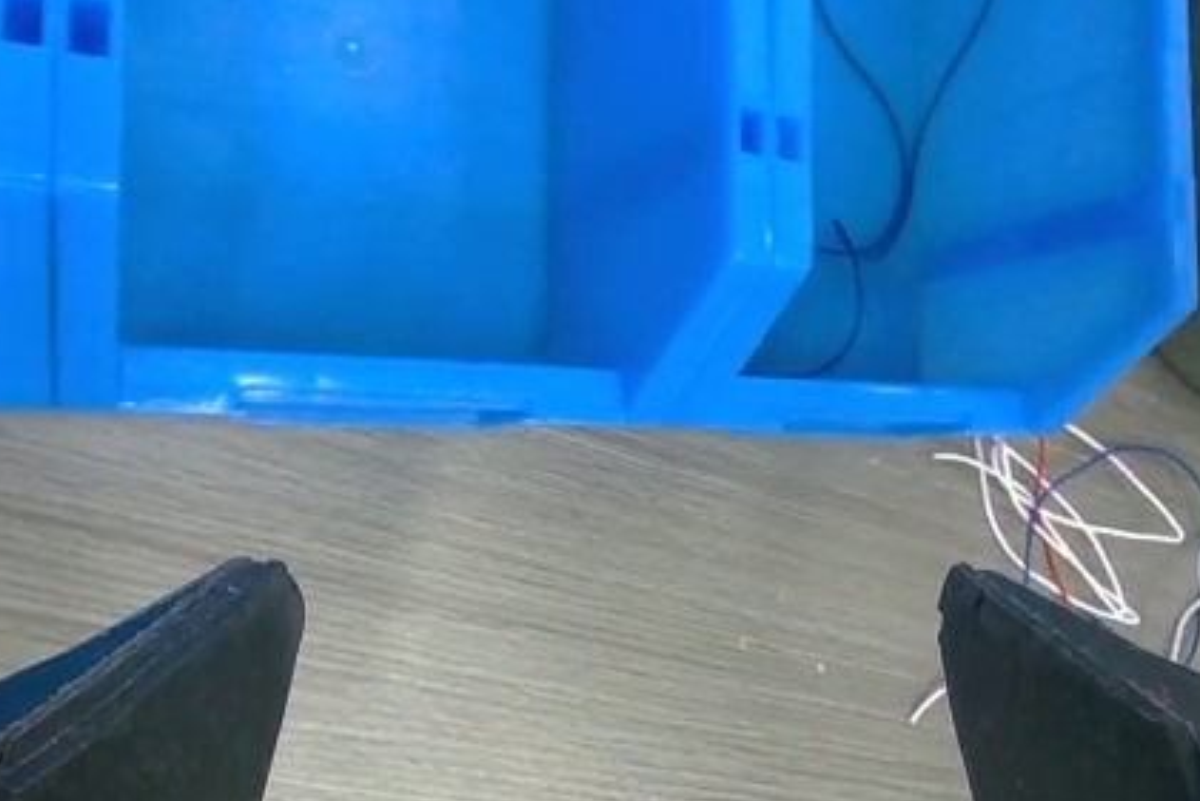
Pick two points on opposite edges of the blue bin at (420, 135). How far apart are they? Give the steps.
Physical size ≈ 15.2 cm
Edges: (58, 94), (773, 94)
Size in pixels = 773 - 58 = 715 px
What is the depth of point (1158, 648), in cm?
47.9
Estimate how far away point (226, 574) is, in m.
0.136
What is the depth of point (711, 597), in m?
0.382
